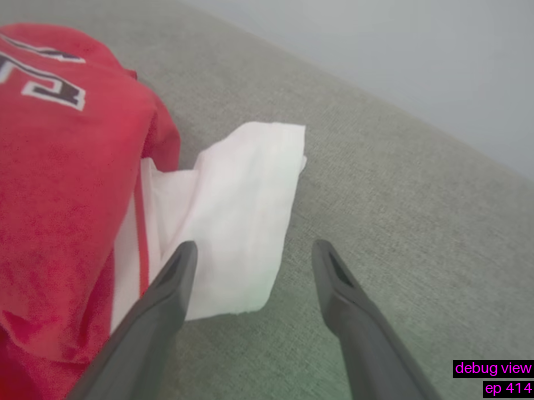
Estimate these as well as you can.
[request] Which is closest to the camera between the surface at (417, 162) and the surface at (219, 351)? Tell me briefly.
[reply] The closer one is the surface at (219, 351).
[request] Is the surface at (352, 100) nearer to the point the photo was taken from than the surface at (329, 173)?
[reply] No.
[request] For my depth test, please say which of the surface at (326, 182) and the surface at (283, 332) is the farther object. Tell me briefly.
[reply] That would be the surface at (326, 182).
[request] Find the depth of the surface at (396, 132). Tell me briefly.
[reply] I'd estimate 24.5 cm.
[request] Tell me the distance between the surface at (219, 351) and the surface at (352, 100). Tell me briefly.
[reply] That's roughly 23.0 cm.
